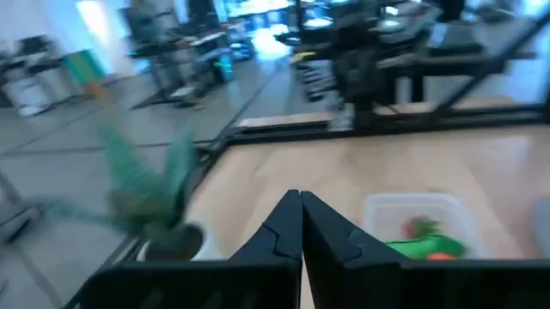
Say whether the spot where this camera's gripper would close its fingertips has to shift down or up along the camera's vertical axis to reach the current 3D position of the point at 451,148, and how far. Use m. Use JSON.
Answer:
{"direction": "up", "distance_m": 0.036}

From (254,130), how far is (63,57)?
604.5cm

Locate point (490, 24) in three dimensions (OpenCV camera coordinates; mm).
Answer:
(816, -509, 1054)

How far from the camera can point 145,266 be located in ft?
0.115

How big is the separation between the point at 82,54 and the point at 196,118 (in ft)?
9.978

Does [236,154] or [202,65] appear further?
[202,65]

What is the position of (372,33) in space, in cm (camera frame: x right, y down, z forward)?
(15.3, -20.0, 44.4)

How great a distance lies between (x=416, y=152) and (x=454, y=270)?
23.84 inches

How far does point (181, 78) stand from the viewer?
482.7 centimetres

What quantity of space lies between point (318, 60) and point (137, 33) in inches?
187.60

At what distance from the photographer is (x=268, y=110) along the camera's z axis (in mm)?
3579

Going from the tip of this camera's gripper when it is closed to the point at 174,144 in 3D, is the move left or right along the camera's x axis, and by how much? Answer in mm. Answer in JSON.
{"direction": "left", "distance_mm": 145}

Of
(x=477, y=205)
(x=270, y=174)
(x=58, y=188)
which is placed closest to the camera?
(x=477, y=205)

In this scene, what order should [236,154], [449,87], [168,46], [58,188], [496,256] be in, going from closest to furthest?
[496,256]
[236,154]
[449,87]
[58,188]
[168,46]

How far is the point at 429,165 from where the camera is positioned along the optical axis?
1.744 feet

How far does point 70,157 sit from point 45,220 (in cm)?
151.4

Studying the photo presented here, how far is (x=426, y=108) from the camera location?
27.93 inches

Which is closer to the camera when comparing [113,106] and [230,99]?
[230,99]

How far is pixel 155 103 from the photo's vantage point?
4.981 metres

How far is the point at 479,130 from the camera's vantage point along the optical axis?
1.972ft

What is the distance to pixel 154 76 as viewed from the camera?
15.645ft

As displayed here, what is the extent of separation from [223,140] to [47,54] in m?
6.050

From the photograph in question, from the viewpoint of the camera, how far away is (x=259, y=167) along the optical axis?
66.2cm

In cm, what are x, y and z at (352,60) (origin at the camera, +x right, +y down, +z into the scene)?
(11.8, -15.1, 43.4)

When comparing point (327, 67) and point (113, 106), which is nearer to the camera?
point (327, 67)

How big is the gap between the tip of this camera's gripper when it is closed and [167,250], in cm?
30.6

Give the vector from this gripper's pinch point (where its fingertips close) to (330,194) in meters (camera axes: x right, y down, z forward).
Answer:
(0.089, 0.050, 0.410)
